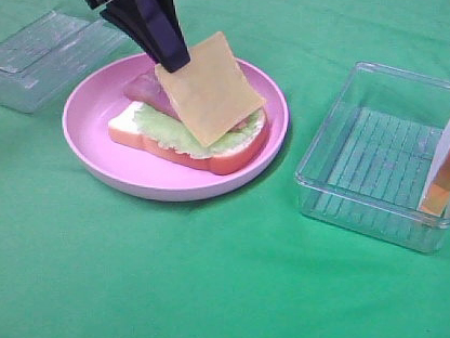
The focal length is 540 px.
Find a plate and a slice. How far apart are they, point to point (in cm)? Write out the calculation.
Plate: pixel (135, 172), depth ≈ 48.8 cm
Slice: pixel (140, 127), depth ≈ 49.6 cm
Gap across the image ≈ 4.2 cm
Depth gap = 49.6 - 48.8 = 0.8 cm
Total distance = sqrt(gap across the image^2 + depth gap^2) = sqrt(4.2^2 + 0.8^2) = 4.3 cm
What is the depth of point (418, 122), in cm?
56.5
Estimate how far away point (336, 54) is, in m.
0.642
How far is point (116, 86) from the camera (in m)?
0.553
